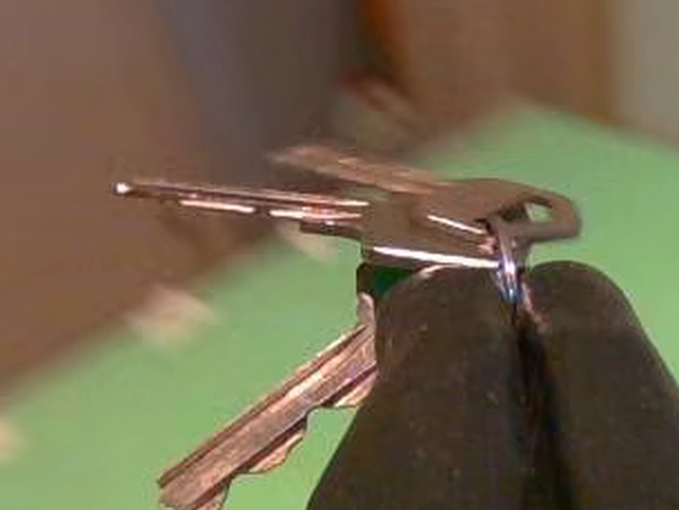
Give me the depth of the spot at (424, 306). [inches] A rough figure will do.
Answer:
3 inches
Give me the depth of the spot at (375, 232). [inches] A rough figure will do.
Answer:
4 inches
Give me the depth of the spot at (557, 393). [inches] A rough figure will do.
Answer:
3 inches
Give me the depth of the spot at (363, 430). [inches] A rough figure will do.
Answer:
3 inches
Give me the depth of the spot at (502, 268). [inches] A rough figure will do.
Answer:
4 inches
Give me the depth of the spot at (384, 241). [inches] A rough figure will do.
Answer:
4 inches
